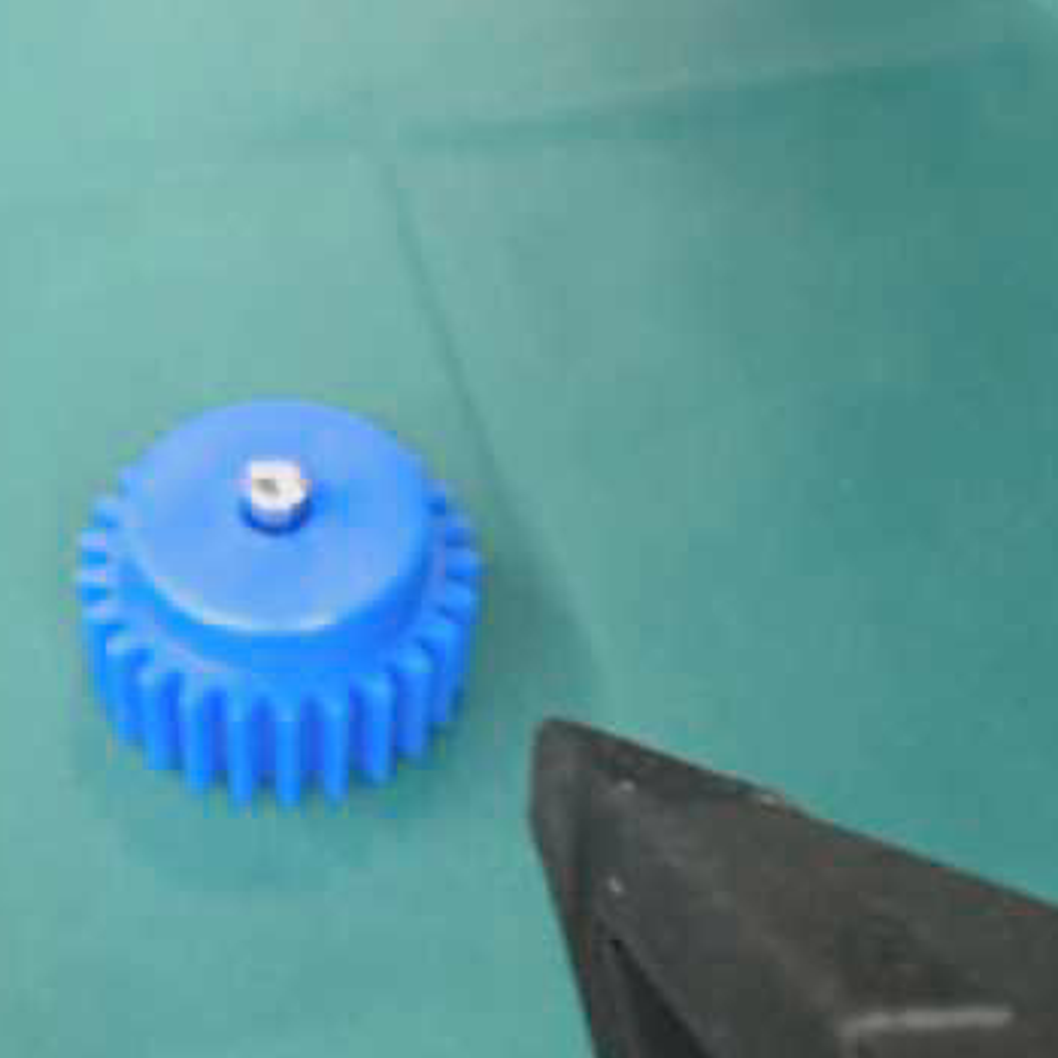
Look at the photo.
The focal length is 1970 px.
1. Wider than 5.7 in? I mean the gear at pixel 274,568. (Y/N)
N
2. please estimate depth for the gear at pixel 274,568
370 mm
